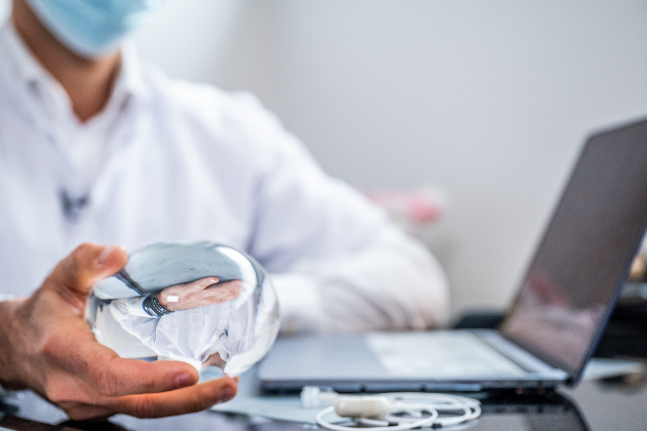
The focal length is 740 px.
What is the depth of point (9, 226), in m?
0.91
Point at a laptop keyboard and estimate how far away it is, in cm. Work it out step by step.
Position in the image: (439, 355)
Endpoints: (369, 347), (526, 371)
Size in pixels = sqrt((526 - 369)^2 + (371 - 347)^2) = 159 px
Actual size: about 14.0 cm
Distance = focal length * actual size / size in pixels = 740 * 14.0 / 159 = 65.2 cm
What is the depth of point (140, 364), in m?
0.44
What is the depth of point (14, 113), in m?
0.94
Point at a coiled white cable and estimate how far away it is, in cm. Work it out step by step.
Position in the image: (398, 412)
Endpoints: (315, 416), (479, 408)
Size in pixels = sqrt((479 - 315)^2 + (416 - 408)^2) = 164 px
Actual size: about 10.7 cm
Distance = focal length * actual size / size in pixels = 740 * 10.7 / 164 = 48.3 cm
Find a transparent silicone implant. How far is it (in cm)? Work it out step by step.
Position in the image: (187, 307)
Endpoints: (88, 300), (279, 313)
Size in pixels = sqrt((279 - 88)^2 + (313 - 300)^2) = 191 px
Actual size: about 11.5 cm
Distance = focal length * actual size / size in pixels = 740 * 11.5 / 191 = 44.6 cm
